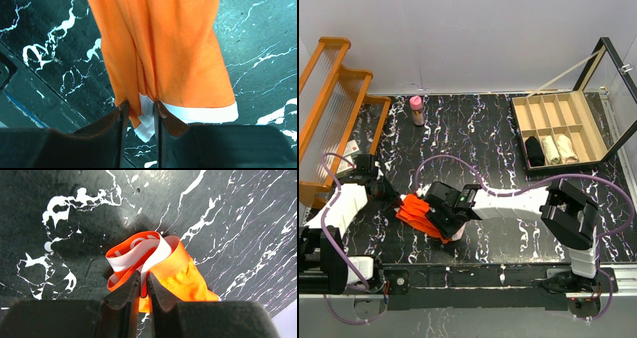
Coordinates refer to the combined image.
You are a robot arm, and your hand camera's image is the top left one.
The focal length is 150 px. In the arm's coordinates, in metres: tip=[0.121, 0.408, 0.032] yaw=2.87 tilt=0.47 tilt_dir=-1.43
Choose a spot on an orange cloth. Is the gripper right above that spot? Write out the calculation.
Orange cloth: at (168, 52)
Where the gripper would land: (140, 103)
Offset right in the picture ~ 0.024 m
Offset up in the picture ~ 0.050 m
Picture right, in the arm's axes = (cos(yaw), sin(yaw)) = (cos(2.87), sin(2.87)) = (-0.963, 0.268)
Picture up, in the arm's axes = (-sin(yaw), cos(yaw)) = (-0.268, -0.963)
Move = offset right * picture right + offset up * picture up = 0.024 * (-0.963, 0.268) + 0.050 * (-0.268, -0.963) = (-0.037, -0.042) m
Target = tip + move = (0.121, 0.408) + (-0.037, -0.042) = (0.084, 0.366) m
Distance to move = sqrt((-0.037)**2 + (-0.042)**2) = 0.056 m
Lined up (within 0.02 m)? 0.056 >= 0.02, so no
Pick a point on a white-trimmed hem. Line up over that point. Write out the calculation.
White-trimmed hem: at (147, 117)
Where the gripper would land: (140, 103)
Offset right in the picture ~ 0.006 m
Offset up in the picture ~ -0.016 m
Picture right, in the arm's axes = (cos(yaw), sin(yaw)) = (cos(2.87), sin(2.87)) = (-0.963, 0.268)
Picture up, in the arm's axes = (-sin(yaw), cos(yaw)) = (-0.268, -0.963)
Move = offset right * picture right + offset up * picture up = 0.006 * (-0.963, 0.268) + (-0.016) * (-0.268, -0.963) = (-0.001, 0.017) m
Target = tip + move = (0.121, 0.408) + (-0.001, 0.017) = (0.120, 0.425) m
Distance to move = sqrt((-0.001)**2 + 0.017**2) = 0.017 m
Lined up before the move (within 0.02 m)? 0.017 < 0.02, so yes
